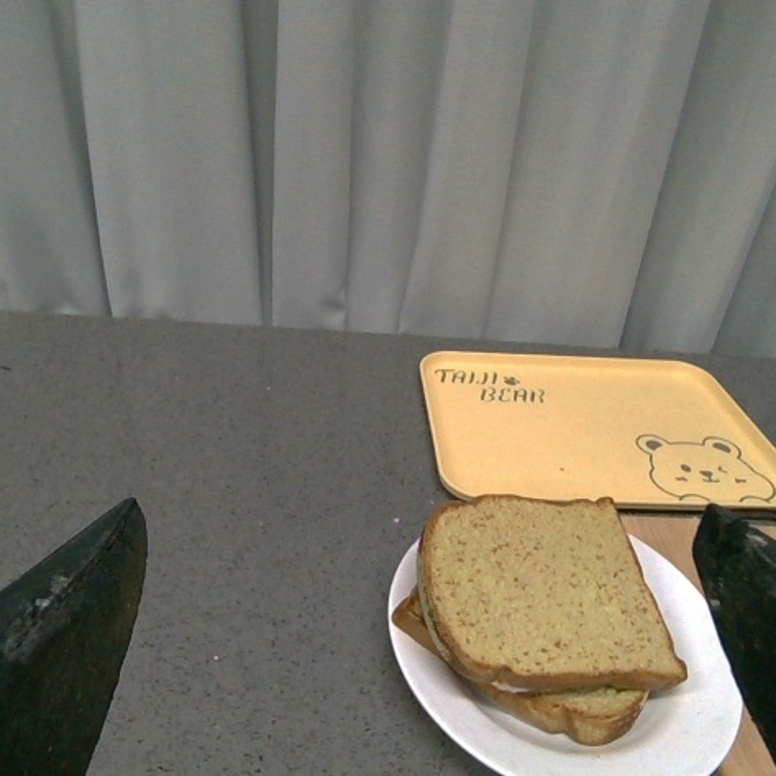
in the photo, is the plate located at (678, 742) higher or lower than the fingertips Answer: In the photo, the plate located at (678, 742) appears lower than the fingertips.
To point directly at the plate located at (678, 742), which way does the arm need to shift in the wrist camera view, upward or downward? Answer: Down from the camera's view.
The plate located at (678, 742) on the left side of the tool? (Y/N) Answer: N
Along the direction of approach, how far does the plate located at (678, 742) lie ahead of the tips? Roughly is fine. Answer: I'd say 0.13 metres.
